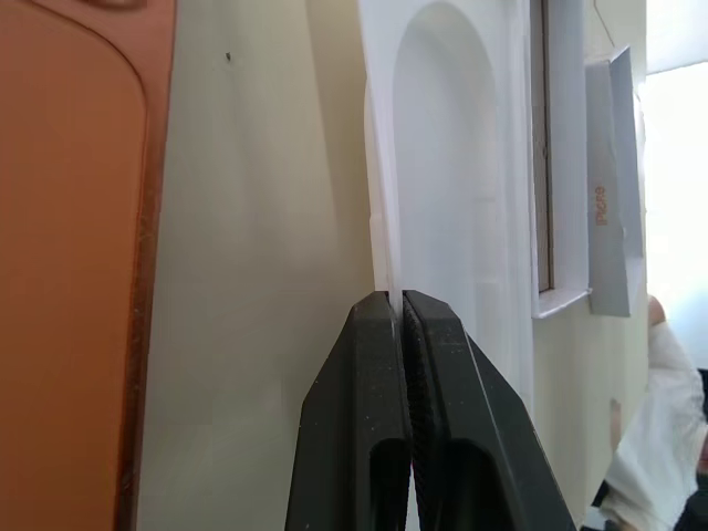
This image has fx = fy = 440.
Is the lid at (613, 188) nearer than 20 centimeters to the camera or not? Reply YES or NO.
NO.
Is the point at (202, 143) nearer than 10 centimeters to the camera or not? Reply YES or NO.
YES.
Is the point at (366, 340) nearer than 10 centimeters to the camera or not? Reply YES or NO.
YES.
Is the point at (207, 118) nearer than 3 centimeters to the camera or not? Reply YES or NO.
NO.
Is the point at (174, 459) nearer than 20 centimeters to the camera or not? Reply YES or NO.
YES.
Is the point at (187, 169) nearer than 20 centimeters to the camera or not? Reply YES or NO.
YES.
